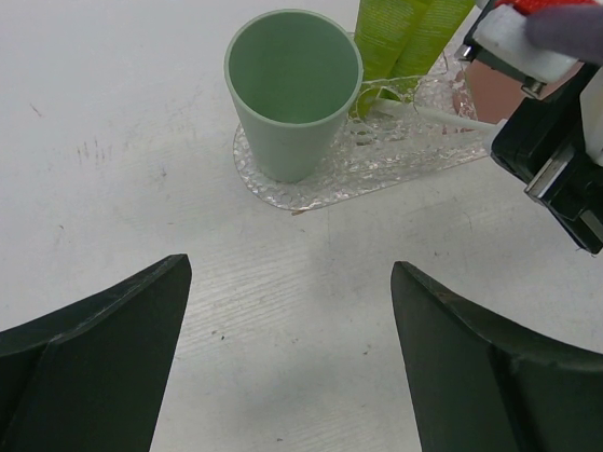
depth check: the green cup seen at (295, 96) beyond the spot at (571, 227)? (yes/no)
Yes.

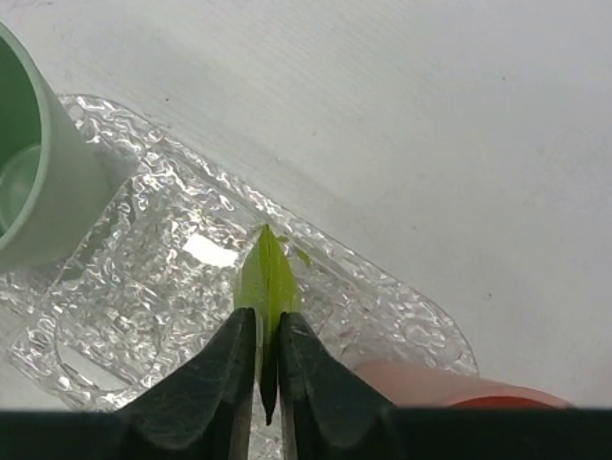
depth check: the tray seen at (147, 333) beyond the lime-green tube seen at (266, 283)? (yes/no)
Yes.

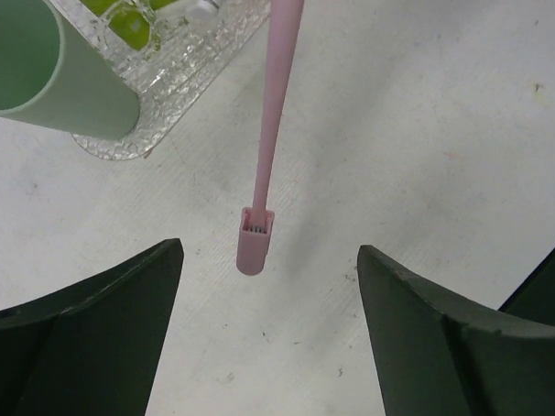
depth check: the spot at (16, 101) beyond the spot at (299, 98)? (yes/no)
No.

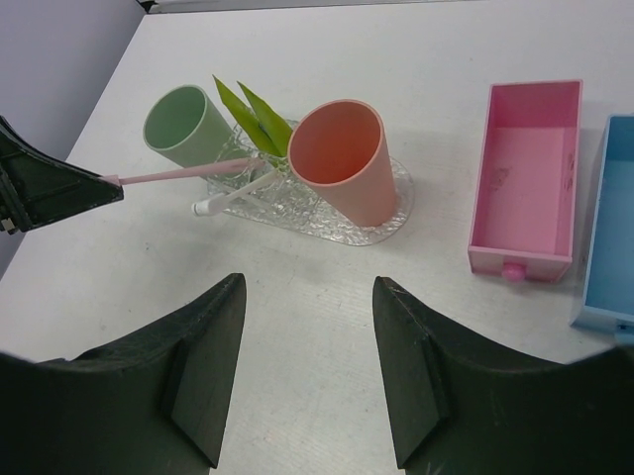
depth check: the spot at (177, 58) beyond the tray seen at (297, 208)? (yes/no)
Yes.

